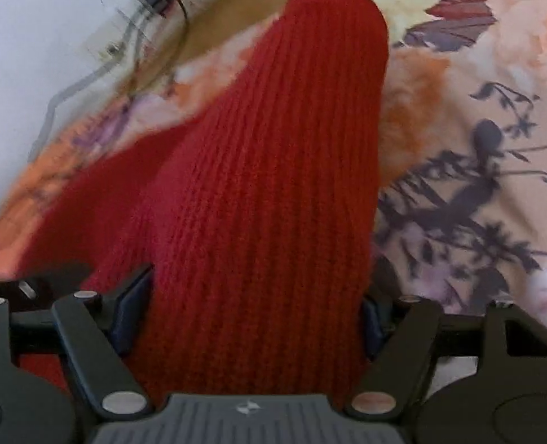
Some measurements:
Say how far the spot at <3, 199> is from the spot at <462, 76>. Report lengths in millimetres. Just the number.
654
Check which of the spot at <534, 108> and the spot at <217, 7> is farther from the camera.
spot at <217, 7>
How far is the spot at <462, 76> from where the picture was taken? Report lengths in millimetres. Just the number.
235
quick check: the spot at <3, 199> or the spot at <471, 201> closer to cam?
spot at <471, 201>
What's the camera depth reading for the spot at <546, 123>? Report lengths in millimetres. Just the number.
188
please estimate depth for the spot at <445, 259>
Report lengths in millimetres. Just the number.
186
